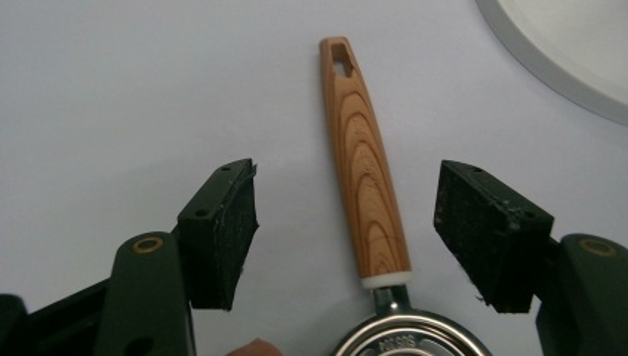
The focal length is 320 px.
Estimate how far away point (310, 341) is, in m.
0.133
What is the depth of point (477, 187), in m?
0.081
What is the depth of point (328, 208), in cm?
14.9
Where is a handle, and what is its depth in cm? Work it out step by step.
Pixel: (372, 211)
Edges: (336, 167), (383, 156)
Apparent span = sqrt((383 - 336)^2 + (167 - 156)^2) = 48 px
True span: about 2.1 cm
Distance from the camera = focal length * true span / apparent span = 320 * 2.1 / 48 = 14.0 cm
